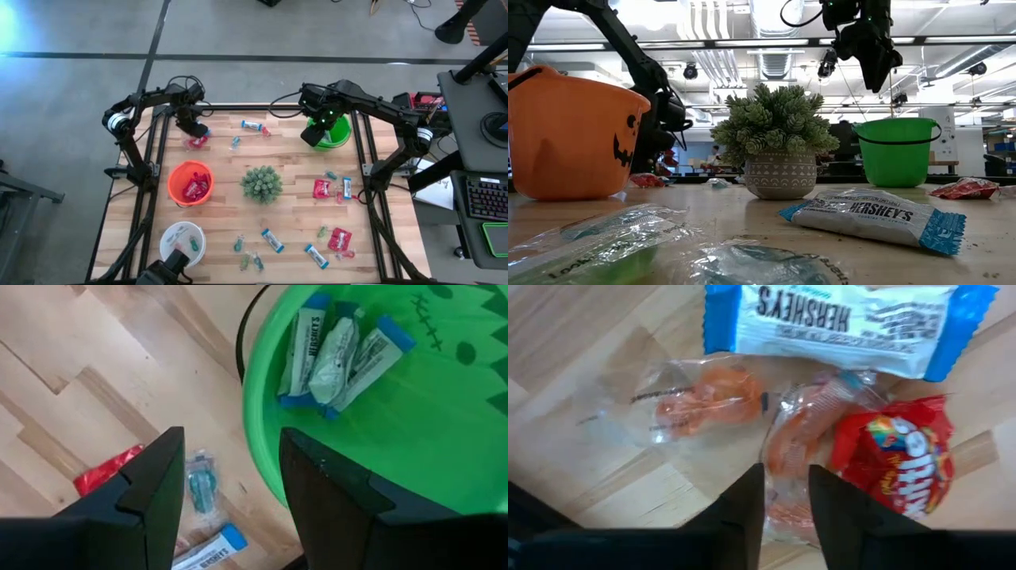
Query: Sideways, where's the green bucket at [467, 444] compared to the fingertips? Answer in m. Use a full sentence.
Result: Taken left-right from the claw, the green bucket at [467, 444] is located 0.149 metres to the right.
